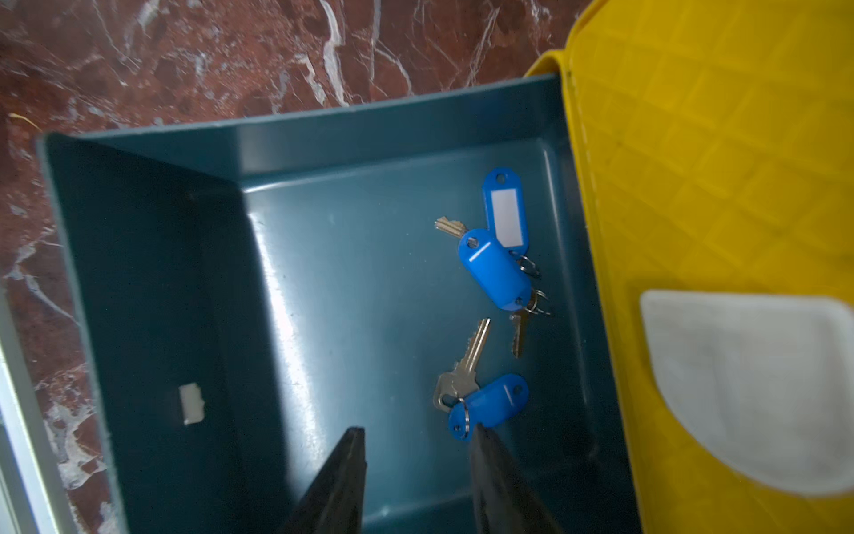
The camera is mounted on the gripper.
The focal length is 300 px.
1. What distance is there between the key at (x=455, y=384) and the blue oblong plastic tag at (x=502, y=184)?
108 millimetres
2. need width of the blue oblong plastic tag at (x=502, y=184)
21 millimetres
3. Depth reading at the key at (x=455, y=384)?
166 millimetres
